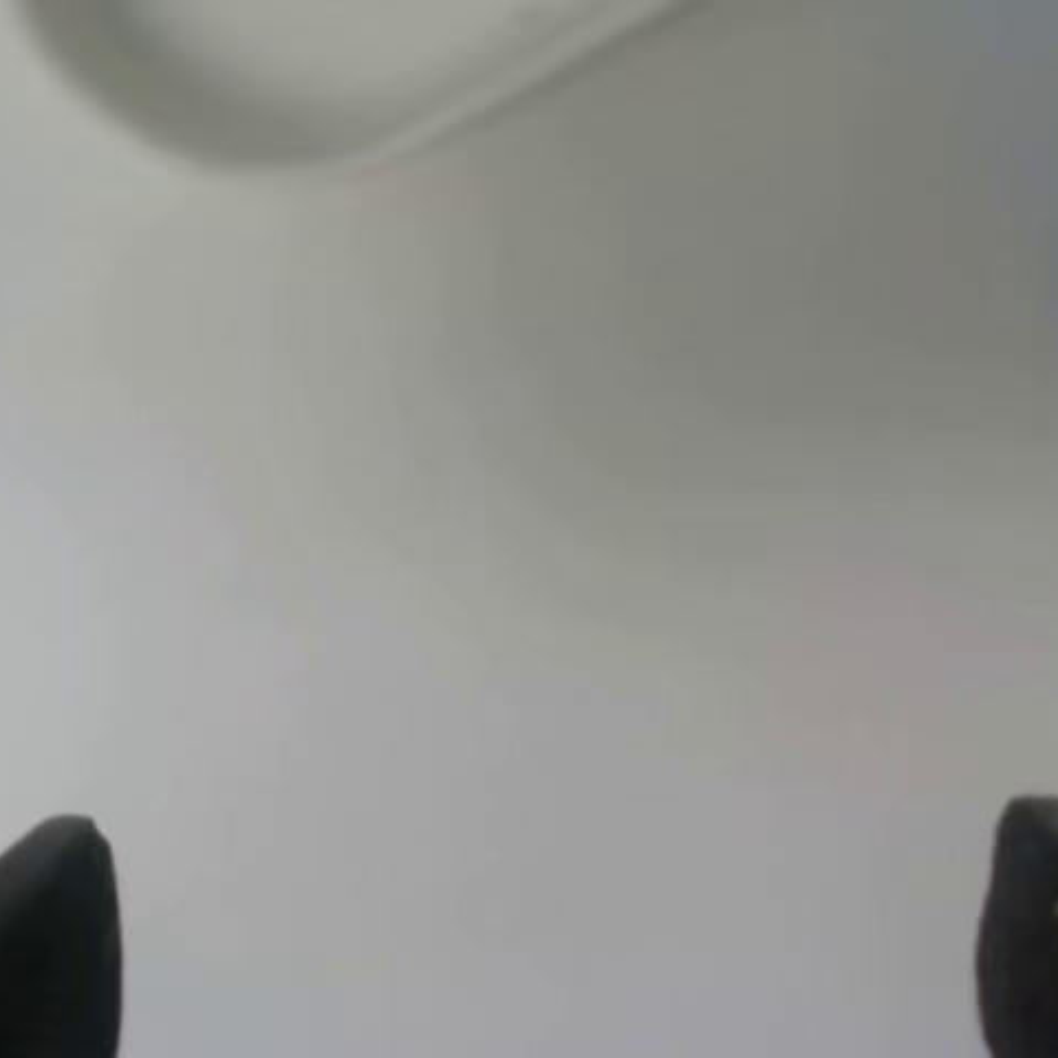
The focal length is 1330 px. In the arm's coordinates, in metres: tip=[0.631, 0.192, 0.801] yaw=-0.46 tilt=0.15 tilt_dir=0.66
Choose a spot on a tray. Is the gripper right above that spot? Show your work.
Tray: at (236, 82)
Going straight down, the gripper lands at: (489, 633)
Gap right in the picture: about -0.029 m
Gap up in the picture: about 0.072 m
Picture right, in the arm's axes = (cos(yaw), sin(yaw)) = (cos(-0.46), sin(-0.46)) = (0.896, -0.444)
Picture up, in the arm's axes = (-sin(yaw), cos(yaw)) = (0.444, 0.896)
Move = gap right * picture right + gap up * picture up = -0.029 * (0.896, -0.444) + 0.072 * (0.444, 0.896) = (0.006, 0.077) m
Target = tip + move = (0.631, 0.192) + (0.006, 0.077) = (0.637, 0.269) m
Length of the move = sqrt(0.006^2 + 0.077^2) = 0.077 m
Lined up (within 0.02 m)? 0.077 >= 0.02, so no
